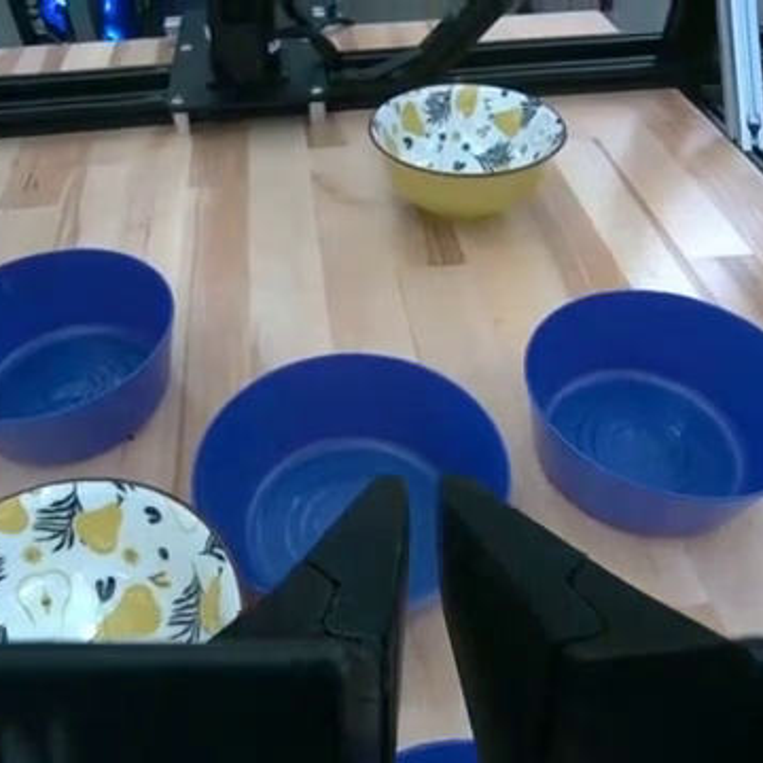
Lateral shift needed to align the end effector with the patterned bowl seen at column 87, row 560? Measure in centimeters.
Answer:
11.7 cm left
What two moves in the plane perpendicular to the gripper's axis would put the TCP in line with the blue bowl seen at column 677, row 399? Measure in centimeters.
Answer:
14.9 cm right, 6.9 cm down
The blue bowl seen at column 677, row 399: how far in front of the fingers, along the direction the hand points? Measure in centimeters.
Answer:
23.0 cm
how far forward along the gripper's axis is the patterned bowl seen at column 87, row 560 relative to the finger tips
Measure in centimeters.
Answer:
13.0 cm
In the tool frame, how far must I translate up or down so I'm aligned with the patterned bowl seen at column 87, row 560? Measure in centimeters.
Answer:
9.8 cm down
